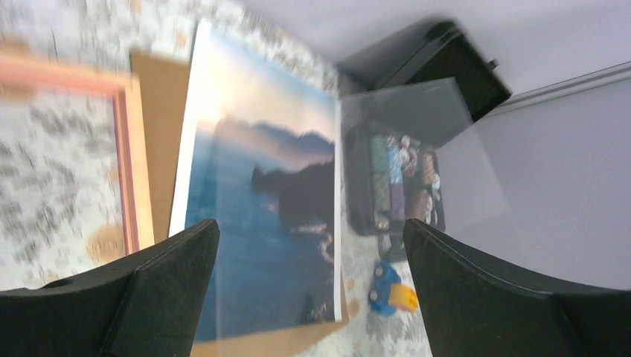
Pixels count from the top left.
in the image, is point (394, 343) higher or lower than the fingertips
In the image, point (394, 343) appears lower than the fingertips.
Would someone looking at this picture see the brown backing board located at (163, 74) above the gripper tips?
Yes.
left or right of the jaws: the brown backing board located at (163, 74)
Going by the photo, left.
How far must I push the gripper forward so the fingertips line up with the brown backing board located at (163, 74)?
25.4 cm from the fingertips.
